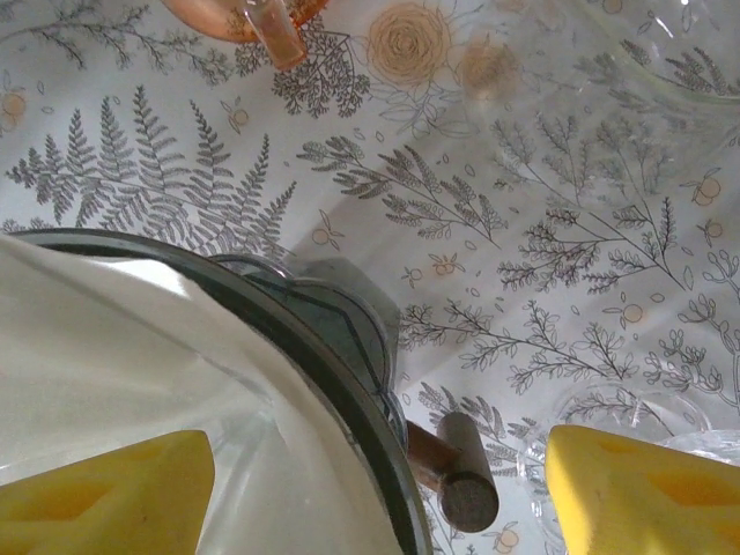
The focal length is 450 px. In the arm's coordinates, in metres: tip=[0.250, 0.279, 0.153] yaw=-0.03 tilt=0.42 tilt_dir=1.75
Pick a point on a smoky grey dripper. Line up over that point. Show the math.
Smoky grey dripper: at (347, 347)
Spot straight below the gripper: (390, 390)
Offset right in the image ≈ -0.012 m
Offset up in the image ≈ 0.014 m
Image right, in the arm's axes = (cos(yaw), sin(yaw)) = (cos(-0.03), sin(-0.03)) = (1.000, -0.030)
Image up, in the arm's axes = (-sin(yaw), cos(yaw)) = (0.030, 1.000)
Move = offset right × image right + offset up × image up = -0.012 × (1.000, -0.030) + 0.014 × (0.030, 1.000) = (-0.012, 0.014) m
Target = tip + move = (0.250, 0.279) + (-0.012, 0.014) = (0.238, 0.293) m
Length of the move = √((-0.012)² + 0.014²) = 0.018 m
Lined up already (within 0.02 m)? 0.018 < 0.02, so yes
